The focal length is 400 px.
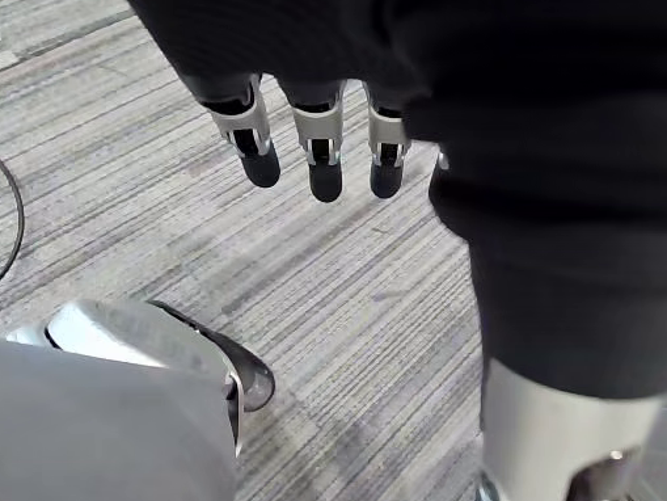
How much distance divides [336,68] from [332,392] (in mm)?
491

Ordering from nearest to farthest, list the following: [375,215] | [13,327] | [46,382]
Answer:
[46,382] → [13,327] → [375,215]

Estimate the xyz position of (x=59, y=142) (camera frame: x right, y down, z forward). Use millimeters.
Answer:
(-349, -137, 543)

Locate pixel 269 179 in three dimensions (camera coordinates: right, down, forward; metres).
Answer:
(-0.028, -0.032, 0.184)

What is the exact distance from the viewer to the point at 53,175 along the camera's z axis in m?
0.53

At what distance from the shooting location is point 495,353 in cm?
6.7

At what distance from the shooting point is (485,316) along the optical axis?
0.223 feet

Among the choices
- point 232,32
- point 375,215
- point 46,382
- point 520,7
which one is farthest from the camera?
point 375,215

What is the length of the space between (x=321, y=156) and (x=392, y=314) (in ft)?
1.39

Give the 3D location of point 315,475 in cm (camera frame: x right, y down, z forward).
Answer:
(-2.2, 27.8, 48.2)

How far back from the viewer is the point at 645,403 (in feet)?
0.19

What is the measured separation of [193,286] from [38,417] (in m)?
0.38

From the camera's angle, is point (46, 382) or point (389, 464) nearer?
point (46, 382)

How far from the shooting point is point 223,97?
12.0cm

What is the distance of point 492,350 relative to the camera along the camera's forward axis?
0.07 meters

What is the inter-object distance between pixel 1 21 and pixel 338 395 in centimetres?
67.4

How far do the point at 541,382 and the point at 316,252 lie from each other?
1.692ft

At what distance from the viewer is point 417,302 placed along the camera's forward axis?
0.58 meters

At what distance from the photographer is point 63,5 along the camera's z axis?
0.60 metres

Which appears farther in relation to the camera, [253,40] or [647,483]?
[647,483]

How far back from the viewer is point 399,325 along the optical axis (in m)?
0.57

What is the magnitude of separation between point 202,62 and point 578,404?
96mm

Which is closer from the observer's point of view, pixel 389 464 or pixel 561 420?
pixel 561 420
